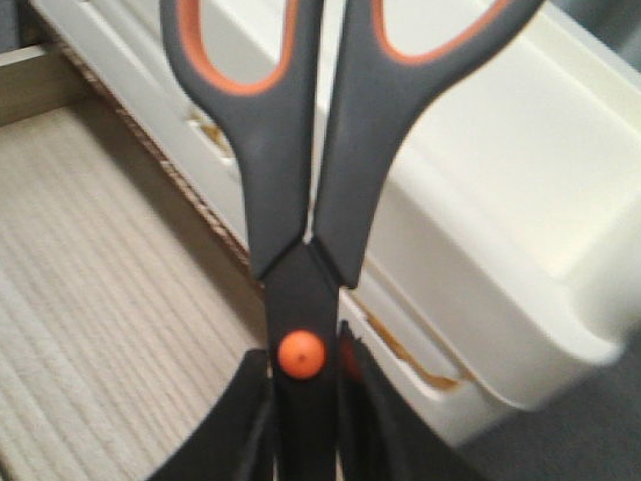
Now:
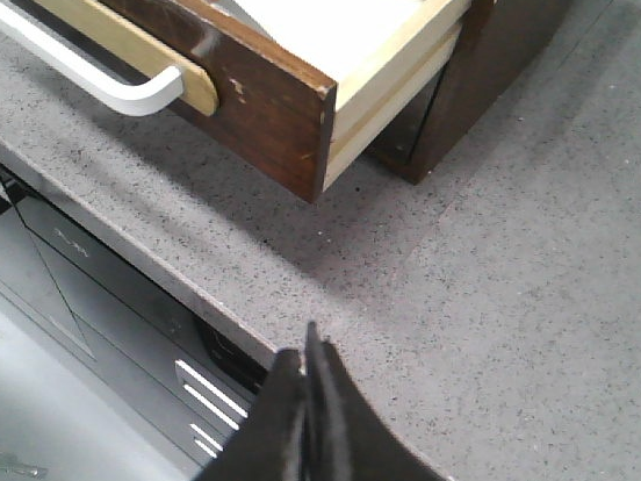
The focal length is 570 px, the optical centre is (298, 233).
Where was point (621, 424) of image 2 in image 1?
out of view
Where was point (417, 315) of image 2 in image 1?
out of view
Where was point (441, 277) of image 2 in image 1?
out of view
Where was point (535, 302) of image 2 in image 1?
out of view
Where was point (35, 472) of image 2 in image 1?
out of view
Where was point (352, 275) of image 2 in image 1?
out of view
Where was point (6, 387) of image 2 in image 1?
out of view
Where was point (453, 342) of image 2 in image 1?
out of view
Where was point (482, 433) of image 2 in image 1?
out of view
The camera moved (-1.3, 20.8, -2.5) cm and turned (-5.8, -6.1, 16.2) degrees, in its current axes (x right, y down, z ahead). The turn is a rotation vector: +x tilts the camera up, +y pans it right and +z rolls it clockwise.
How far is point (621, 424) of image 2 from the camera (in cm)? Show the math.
Match in image 1: out of view, so can't triangulate
Depth by eye ~ 35.2 cm
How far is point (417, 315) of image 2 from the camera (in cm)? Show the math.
Match in image 1: out of view, so can't triangulate
Depth by eye ~ 37.9 cm
